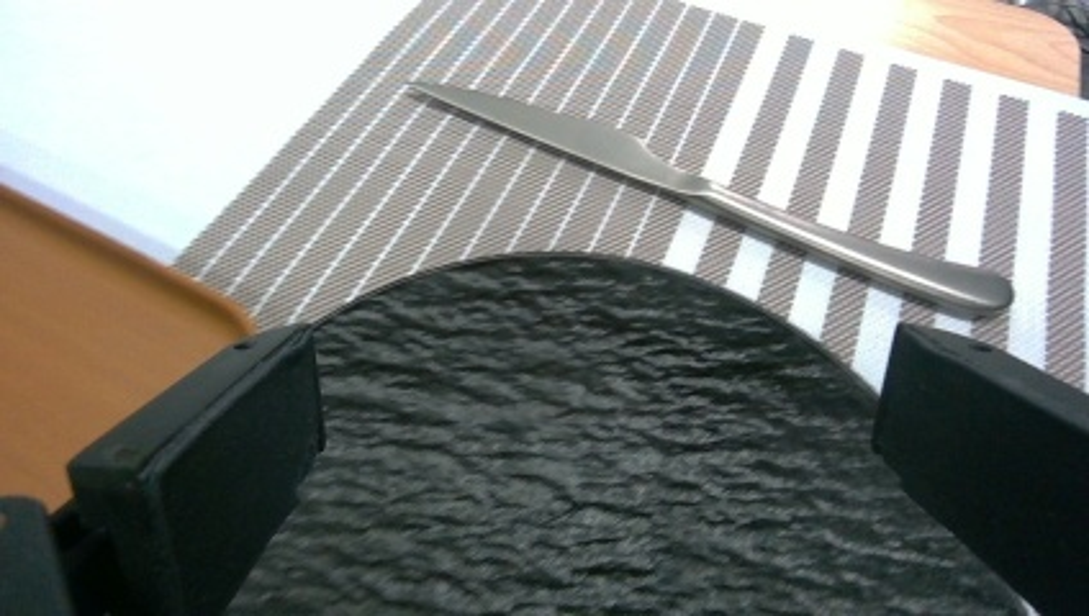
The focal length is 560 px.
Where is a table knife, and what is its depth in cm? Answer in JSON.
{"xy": [720, 193], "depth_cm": 20.3}
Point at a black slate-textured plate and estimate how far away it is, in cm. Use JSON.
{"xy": [617, 435], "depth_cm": 15.1}
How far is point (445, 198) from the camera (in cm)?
20.6
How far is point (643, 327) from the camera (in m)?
0.161
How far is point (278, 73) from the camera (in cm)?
23.7
